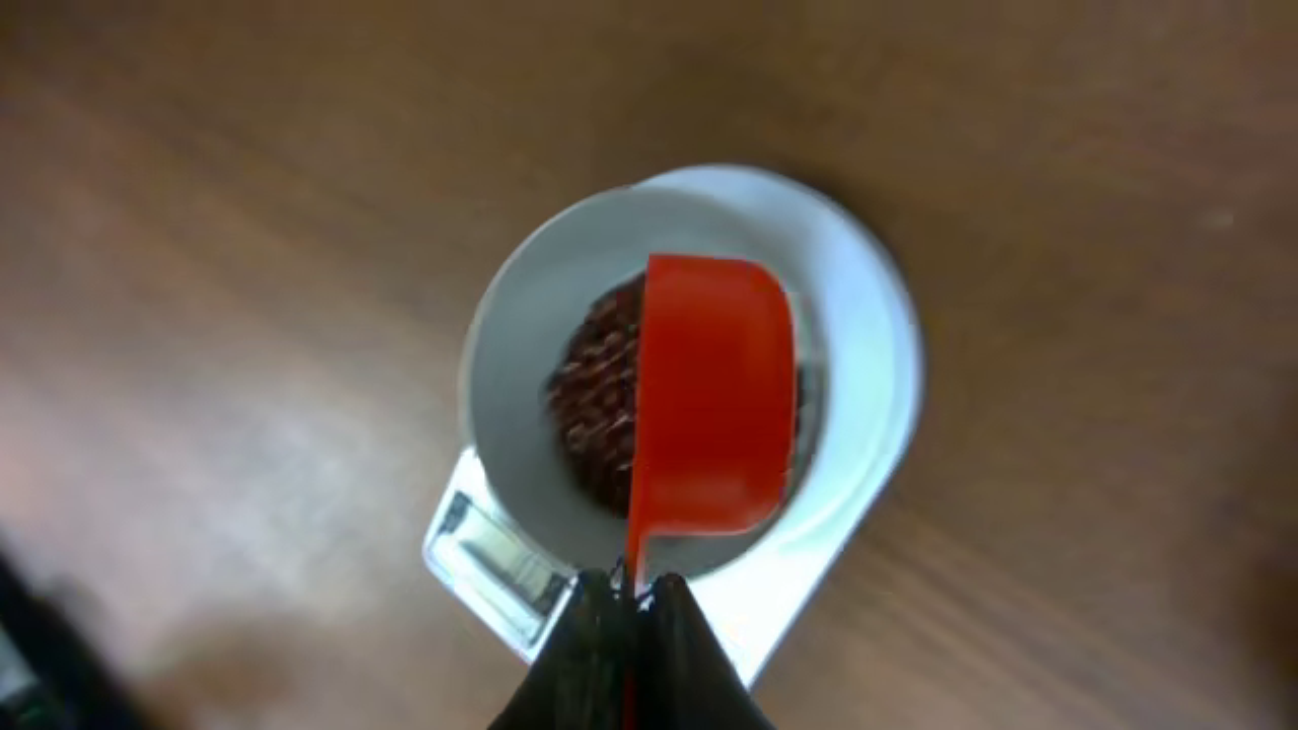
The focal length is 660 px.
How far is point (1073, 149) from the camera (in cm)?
23.1
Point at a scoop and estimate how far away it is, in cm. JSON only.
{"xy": [718, 368], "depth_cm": 9.8}
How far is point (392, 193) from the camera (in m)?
0.35
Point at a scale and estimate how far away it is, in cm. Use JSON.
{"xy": [512, 580], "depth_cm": 28.5}
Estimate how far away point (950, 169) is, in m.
0.25
